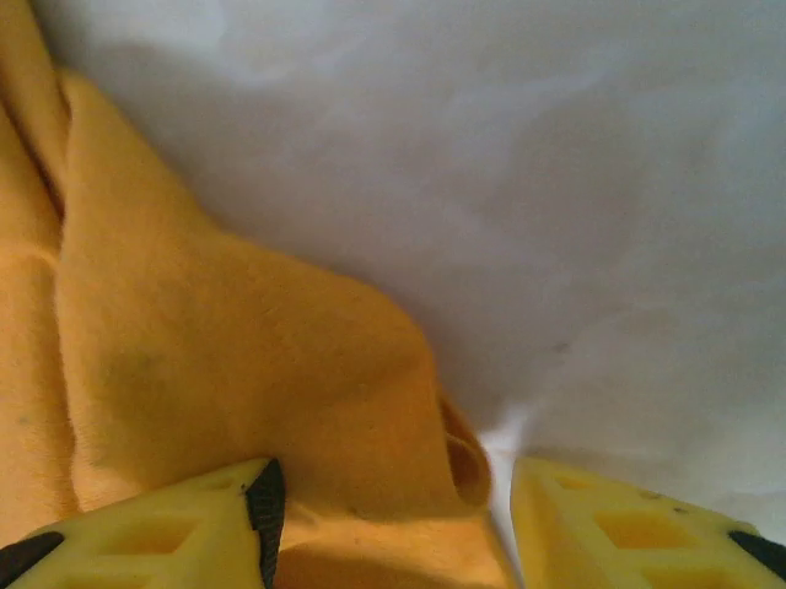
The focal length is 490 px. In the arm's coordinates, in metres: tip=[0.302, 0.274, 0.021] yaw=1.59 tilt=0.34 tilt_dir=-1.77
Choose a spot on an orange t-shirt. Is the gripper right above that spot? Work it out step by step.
Orange t-shirt: at (246, 367)
Where the gripper would land: (396, 482)
Error right in the picture ~ -0.028 m
Error up in the picture ~ 0.024 m
Picture right, in the arm's axes = (cos(yaw), sin(yaw)) = (cos(1.59), sin(1.59)) = (-0.019, 1.000)
Picture up, in the arm's axes = (-sin(yaw), cos(yaw)) = (-1.000, -0.019)
Move = error right * picture right + error up * picture up = -0.028 * (-0.019, 1.000) + 0.024 * (-1.000, -0.019) = (-0.023, -0.028) m
New position = tip + move = (0.302, 0.274) + (-0.023, -0.028) = (0.279, 0.246) m
Distance to move = sqrt((-0.023)**2 + (-0.028)**2) = 0.036 m
Lined up (within 0.02 m)? 0.036 >= 0.02, so no
